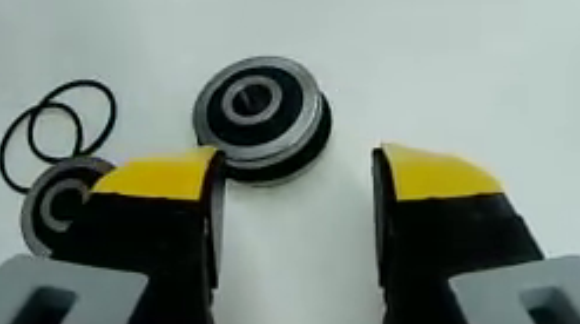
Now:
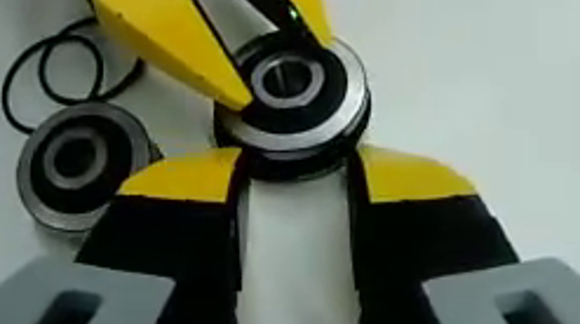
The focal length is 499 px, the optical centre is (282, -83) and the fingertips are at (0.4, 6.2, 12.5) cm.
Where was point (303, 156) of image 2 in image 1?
[267, 164]
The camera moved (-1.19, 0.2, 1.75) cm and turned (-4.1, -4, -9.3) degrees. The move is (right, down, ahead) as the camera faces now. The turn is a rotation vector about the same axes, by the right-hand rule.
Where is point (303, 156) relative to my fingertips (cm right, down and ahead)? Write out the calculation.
In image 1: (267, 164)
Lens distortion: too large to triangulate
Depth: about 11.4 cm
Right of the camera: about 0.5 cm
Down from the camera: about 6.0 cm
From the fingertips = (right, down, depth) - fingertips = (0.5, 6.0, 11.4) - (0.4, 6.2, 12.5) = (0.1, -0.2, -1.1) cm
If I closed now, would that point be between the fingertips? yes
